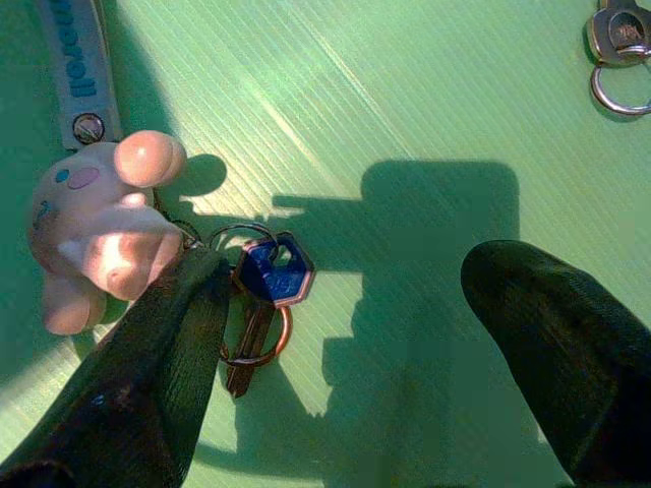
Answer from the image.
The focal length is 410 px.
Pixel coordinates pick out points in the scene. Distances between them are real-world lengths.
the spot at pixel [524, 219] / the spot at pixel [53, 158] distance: 0.140m
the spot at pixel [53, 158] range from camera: 0.114m
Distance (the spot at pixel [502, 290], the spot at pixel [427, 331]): 0.045m
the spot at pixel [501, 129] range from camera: 0.129m
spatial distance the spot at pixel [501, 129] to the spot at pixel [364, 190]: 0.048m
